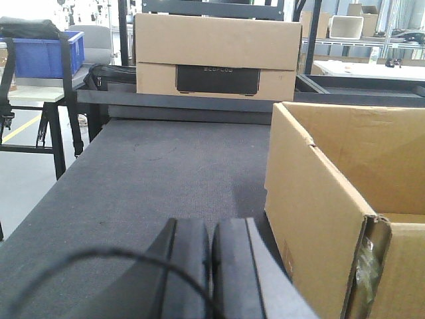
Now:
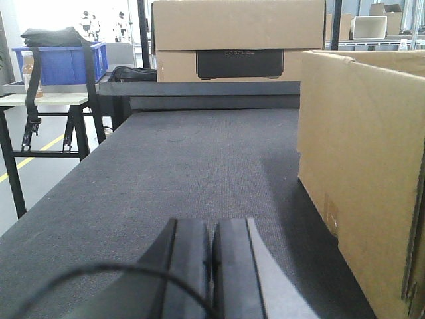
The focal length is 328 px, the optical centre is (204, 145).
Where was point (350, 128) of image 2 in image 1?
[306, 202]
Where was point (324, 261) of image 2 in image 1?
hidden
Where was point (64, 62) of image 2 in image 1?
[39, 56]
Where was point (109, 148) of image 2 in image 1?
[87, 165]
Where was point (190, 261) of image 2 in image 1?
on the gripper
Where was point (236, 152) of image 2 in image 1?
[210, 176]
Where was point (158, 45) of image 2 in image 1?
[139, 57]
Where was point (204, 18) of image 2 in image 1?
[185, 34]
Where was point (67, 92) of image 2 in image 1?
[42, 86]
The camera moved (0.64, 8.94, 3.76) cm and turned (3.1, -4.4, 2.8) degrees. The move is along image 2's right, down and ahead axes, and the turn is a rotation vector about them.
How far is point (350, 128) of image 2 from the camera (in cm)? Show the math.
In image 1: (306, 202)
Lens distortion: small
Corrected for the turn = (306, 202) rotated by (-3.1, 4.4, -2.8) degrees = (339, 216)
Parallax in y = 216 - 128 = 88 px
Pixels from centre = 216 - 145 = 71 px
Depth = (focal length * move down - pixels from centre * move ahead) / parallax = (328 * 8.94 - 71 * 3.76) / 88 = (2932.32 - 266.96) / 88 = 2665.36 / 88 = 30.3 cm
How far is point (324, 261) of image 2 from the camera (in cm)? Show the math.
In image 1: hidden, so can't triangulate
Depth ~ 34.8 cm
